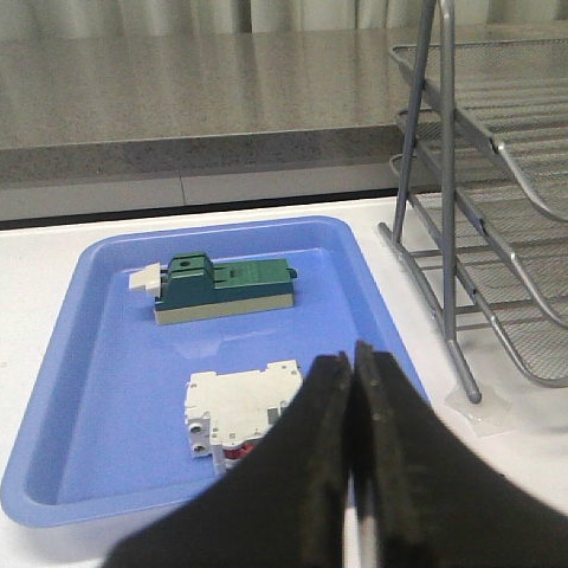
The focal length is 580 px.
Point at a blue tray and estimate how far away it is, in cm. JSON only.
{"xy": [99, 450], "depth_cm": 39.5}
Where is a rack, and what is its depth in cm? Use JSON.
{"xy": [542, 129], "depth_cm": 49.0}
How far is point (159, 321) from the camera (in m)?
0.510
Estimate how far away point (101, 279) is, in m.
0.554
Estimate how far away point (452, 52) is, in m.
0.404
